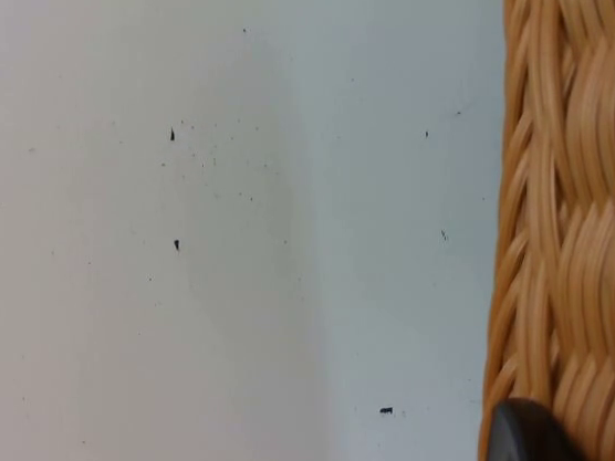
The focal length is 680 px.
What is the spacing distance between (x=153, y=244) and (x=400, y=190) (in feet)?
0.522

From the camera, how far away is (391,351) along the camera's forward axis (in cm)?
38.5

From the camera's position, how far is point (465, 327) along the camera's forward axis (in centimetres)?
41.5

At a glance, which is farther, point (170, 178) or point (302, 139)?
point (302, 139)

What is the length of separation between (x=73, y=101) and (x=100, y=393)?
13.8cm

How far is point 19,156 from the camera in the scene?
0.312 meters

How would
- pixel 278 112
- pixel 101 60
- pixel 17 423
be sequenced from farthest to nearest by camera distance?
pixel 278 112
pixel 101 60
pixel 17 423

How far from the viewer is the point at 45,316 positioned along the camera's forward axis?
0.302m

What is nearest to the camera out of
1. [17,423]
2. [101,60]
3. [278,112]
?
[17,423]

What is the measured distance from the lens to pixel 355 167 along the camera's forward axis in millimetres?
402

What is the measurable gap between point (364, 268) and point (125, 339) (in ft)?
0.464

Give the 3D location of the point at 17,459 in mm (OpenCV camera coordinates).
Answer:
(-121, 95, 284)

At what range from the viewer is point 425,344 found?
397 mm

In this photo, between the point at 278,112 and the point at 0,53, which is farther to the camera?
the point at 278,112

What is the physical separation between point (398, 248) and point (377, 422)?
102 mm

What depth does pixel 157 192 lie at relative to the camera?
13.35 inches

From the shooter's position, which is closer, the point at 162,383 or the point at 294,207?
the point at 162,383

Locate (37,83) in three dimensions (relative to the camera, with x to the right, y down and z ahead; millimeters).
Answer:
(-126, -69, 323)

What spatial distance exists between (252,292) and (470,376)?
0.493 ft

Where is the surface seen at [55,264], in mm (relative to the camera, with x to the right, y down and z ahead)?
(-113, 16, 309)

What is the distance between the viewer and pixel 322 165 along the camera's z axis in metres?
0.391

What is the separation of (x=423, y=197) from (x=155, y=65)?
0.177m

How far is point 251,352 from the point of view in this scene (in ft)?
1.128
